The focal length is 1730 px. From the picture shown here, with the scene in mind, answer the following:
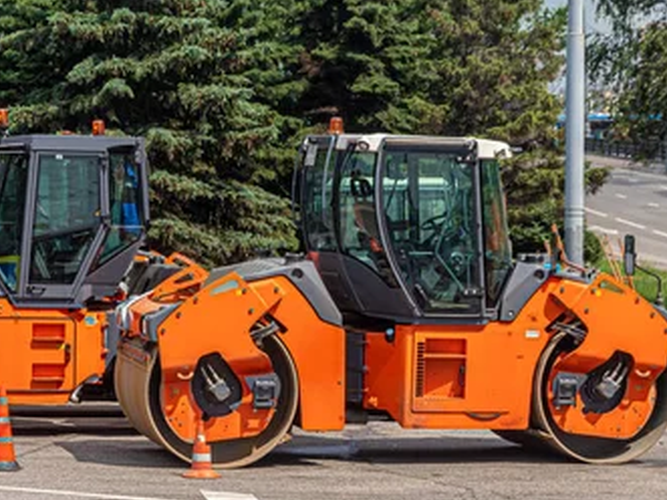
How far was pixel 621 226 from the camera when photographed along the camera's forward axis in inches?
2481

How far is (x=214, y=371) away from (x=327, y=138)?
240cm

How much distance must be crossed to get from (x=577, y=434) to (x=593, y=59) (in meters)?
25.3

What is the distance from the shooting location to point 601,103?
39679 millimetres

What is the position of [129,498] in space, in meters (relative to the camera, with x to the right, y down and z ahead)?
(-1.53, 1.87, 13.02)

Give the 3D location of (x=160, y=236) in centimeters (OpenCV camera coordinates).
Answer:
(-365, -28, 3642)

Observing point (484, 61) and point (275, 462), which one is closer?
point (275, 462)

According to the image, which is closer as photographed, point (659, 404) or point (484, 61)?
point (659, 404)

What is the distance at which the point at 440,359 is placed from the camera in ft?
49.2

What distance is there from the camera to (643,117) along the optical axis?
38.0 metres

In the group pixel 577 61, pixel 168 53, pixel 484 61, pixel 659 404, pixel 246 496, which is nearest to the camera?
pixel 246 496

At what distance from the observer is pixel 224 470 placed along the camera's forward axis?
14.7m

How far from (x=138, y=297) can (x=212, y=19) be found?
24.1 metres

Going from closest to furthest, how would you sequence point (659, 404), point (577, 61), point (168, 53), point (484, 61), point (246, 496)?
point (246, 496) < point (659, 404) < point (577, 61) < point (168, 53) < point (484, 61)

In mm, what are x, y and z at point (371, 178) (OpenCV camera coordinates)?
(331, -620, 15035)

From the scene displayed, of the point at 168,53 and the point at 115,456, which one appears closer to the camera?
the point at 115,456

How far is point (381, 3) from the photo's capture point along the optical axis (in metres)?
42.8

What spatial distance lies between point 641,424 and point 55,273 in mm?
6023

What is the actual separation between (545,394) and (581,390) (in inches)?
13.3

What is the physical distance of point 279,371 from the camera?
49.1 ft

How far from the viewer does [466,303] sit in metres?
15.0

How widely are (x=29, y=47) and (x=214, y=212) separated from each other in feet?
17.7

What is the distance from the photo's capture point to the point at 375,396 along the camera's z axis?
49.9 feet
